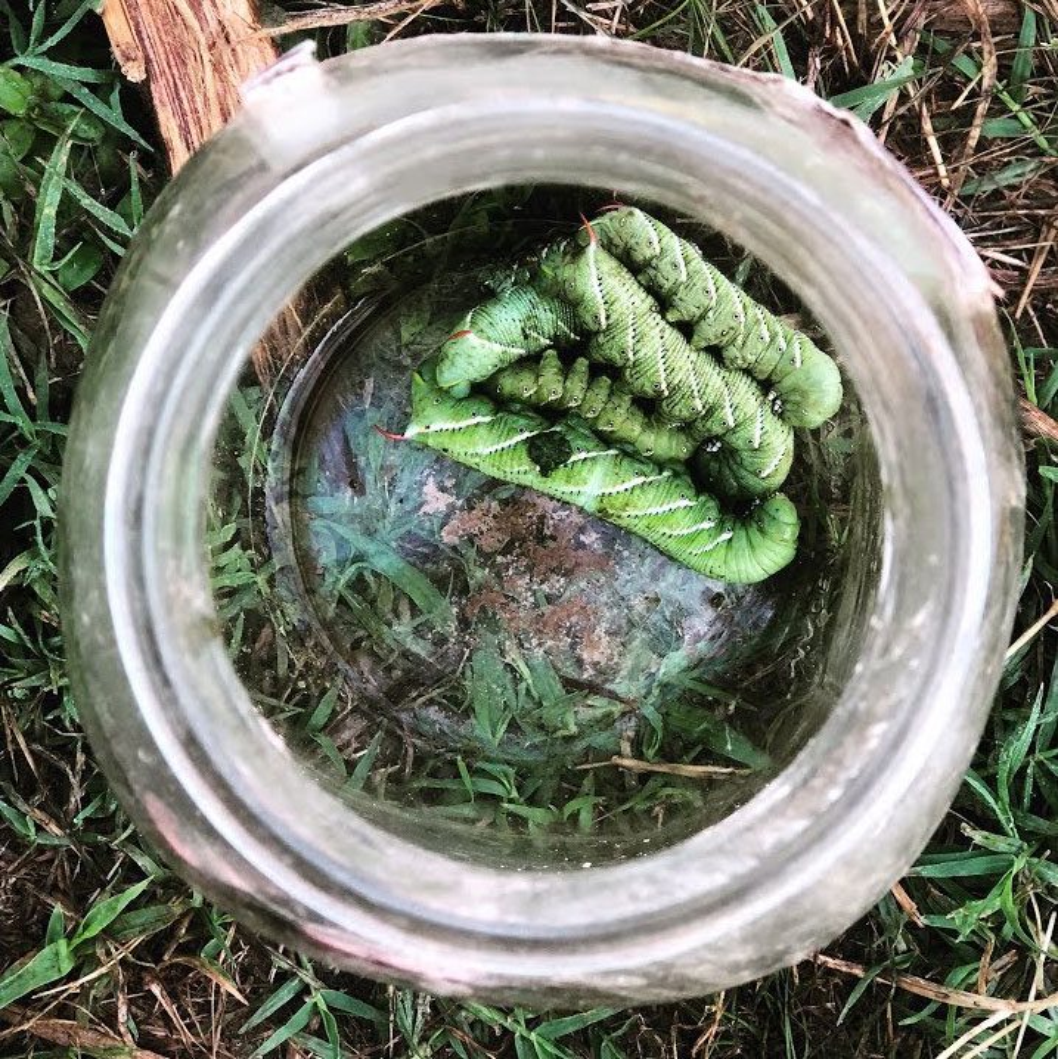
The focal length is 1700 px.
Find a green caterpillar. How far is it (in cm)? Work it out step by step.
Position in the image: (604, 484)
Opposite edges: (412, 401), (790, 558)
Apparent span = √((790 − 412)² + (558 − 401)²) = 409 px
Real span ≈ 5.3 cm
Distance from the camera = focal length × real span / apparent span = 1700 × 5.3 / 409 = 22.0 cm
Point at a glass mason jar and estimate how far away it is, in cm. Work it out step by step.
Position in the image: (881, 589)
Opposite edges: (461, 36), (638, 1002)
Apparent span = √((638 − 461)² + (1002 − 36)²) = 982 px
Real span ≈ 11.0 cm
Distance from the camera = focal length × real span / apparent span = 1700 × 11.0 / 982 = 19.0 cm
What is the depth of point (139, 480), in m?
0.188
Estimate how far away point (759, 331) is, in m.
0.216
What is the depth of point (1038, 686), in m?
0.242
